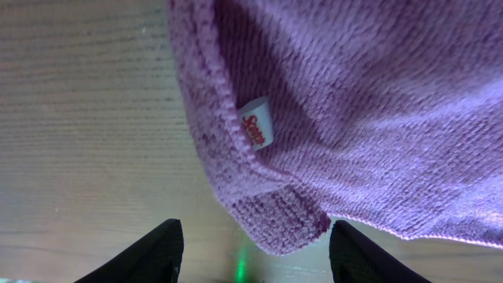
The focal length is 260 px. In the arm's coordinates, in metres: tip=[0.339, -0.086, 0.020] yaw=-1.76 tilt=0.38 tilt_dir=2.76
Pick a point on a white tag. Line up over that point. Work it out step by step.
White tag: pixel (255, 120)
Where the gripper would land: (251, 224)
Gap right in the image ≈ 0.000 m
Gap up in the image ≈ 0.034 m
Image right, in the arm's axes = (cos(yaw), sin(yaw)) = (cos(-1.76), sin(-1.76)) = (-0.188, -0.982)
Image up, in the arm's axes = (-sin(yaw), cos(yaw)) = (0.982, -0.188)
Move = gap right · image right + gap up · image up = 0.000 · (-0.188, -0.982) + 0.034 · (0.982, -0.188) = (0.033, -0.006) m
Target = tip + move = (0.339, -0.086) + (0.033, -0.006) = (0.372, -0.092) m
Length of the move = √(0.033² + (-0.006)²) = 0.034 m
Lined up already (within 0.02 m)? 0.034 ≥ 0.02, so no
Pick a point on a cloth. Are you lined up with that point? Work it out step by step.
Cloth: pixel (376, 71)
Where the gripper would land: (251, 224)
Gap right in the image ≈ 0.033 m
Gap up in the image ≈ 0.052 m
Image right, in the arm's axes = (cos(yaw), sin(yaw)) = (cos(-1.76), sin(-1.76)) = (-0.188, -0.982)
Image up, in the arm's axes = (-sin(yaw), cos(yaw)) = (0.982, -0.188)
Move = gap right · image right + gap up · image up = 0.033 · (-0.188, -0.982) + 0.052 · (0.982, -0.188) = (0.045, -0.042) m
Target = tip + move = (0.339, -0.086) + (0.045, -0.042) = (0.384, -0.128) m
Length of the move = √(0.045² + (-0.042)²) = 0.062 m
Lined up (within 0.02 m)? 0.062 ≥ 0.02, so no
